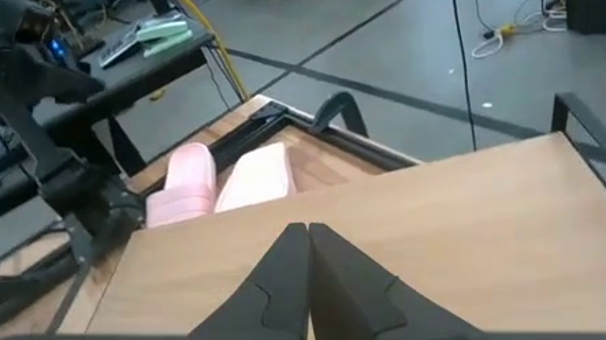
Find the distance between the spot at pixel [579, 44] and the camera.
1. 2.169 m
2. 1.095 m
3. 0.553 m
1
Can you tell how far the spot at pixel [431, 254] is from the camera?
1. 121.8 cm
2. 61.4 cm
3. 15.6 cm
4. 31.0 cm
4
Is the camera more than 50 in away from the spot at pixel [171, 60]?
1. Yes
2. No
2
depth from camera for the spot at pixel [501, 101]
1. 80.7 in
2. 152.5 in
1
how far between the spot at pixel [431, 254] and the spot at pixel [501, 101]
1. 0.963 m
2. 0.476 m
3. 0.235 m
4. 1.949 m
4
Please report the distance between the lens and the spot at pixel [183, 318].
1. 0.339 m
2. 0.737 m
1
